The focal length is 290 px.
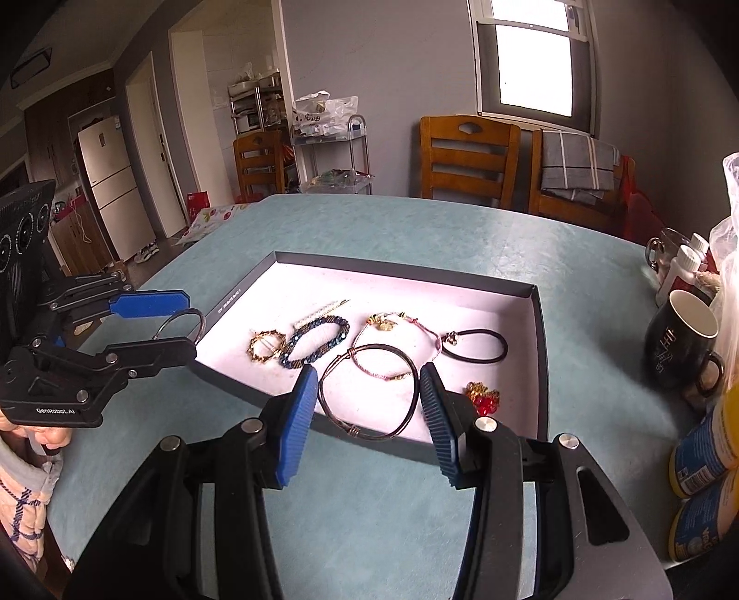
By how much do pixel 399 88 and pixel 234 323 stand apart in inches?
47.85

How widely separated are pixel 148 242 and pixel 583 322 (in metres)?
3.833

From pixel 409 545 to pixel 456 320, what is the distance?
0.203 metres

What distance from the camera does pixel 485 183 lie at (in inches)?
40.00

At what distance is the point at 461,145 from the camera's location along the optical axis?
0.999 meters

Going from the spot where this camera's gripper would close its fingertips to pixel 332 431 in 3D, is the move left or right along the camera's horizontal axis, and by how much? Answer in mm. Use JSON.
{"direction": "left", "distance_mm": 25}

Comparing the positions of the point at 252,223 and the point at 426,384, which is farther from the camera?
the point at 252,223

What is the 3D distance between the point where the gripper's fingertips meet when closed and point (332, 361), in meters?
0.109

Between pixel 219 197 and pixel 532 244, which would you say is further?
pixel 219 197

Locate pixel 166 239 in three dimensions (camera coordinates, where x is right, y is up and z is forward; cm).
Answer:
(-233.9, 73.7, 265.6)

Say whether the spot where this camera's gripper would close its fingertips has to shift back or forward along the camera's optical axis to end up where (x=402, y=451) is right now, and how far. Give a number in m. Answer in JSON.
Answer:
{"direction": "forward", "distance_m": 0.032}

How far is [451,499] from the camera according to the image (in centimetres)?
14.5

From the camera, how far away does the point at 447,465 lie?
0.071 metres

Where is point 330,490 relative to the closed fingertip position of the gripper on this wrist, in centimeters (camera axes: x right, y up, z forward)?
(-2.5, -8.8, 2.9)

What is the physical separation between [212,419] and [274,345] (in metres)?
0.093

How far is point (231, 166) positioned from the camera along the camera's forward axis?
2147 mm

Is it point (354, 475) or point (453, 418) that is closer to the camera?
point (453, 418)

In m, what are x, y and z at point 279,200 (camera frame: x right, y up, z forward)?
(-0.207, 0.243, 0.622)

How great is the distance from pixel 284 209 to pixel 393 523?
1.894ft

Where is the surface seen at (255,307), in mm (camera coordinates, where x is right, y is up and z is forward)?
(-125, -5, 303)

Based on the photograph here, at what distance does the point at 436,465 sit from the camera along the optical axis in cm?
16.4

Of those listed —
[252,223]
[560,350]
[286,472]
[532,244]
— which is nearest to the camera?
[286,472]

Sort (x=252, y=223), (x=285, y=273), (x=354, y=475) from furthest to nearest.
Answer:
(x=252, y=223)
(x=285, y=273)
(x=354, y=475)

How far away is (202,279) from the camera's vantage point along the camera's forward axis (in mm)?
383

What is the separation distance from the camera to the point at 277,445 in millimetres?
73

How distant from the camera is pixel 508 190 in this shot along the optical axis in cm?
96.7

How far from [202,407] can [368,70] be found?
1.366m
